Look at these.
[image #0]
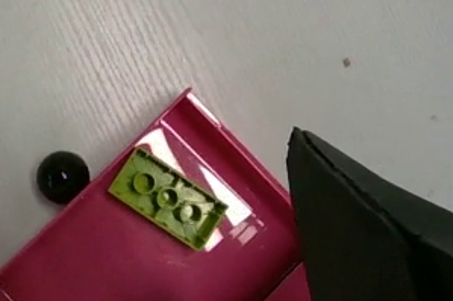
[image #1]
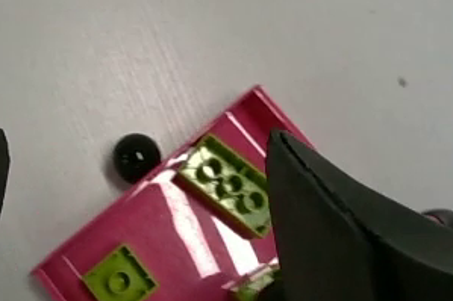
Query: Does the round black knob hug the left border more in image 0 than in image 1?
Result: yes
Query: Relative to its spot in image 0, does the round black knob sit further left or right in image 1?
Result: right
